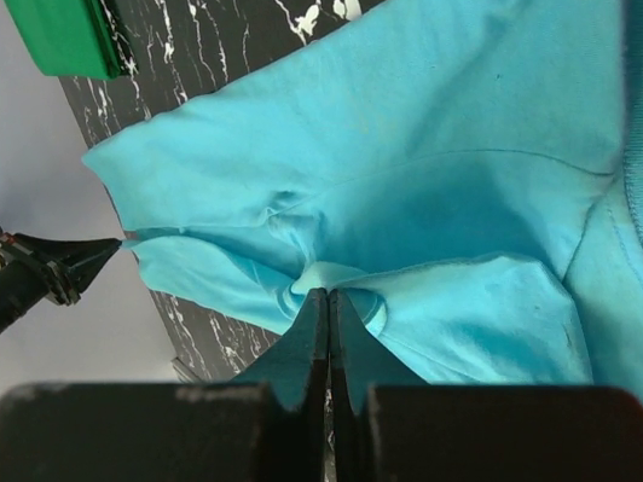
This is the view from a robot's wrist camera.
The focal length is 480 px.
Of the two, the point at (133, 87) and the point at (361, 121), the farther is the point at (133, 87).
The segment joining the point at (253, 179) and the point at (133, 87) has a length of 19.5 cm.
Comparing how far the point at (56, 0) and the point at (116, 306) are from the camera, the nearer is the point at (56, 0).
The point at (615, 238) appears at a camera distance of 16.4 cm.
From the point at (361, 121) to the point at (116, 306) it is 66.3 cm.
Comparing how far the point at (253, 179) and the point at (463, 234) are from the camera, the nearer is the point at (463, 234).
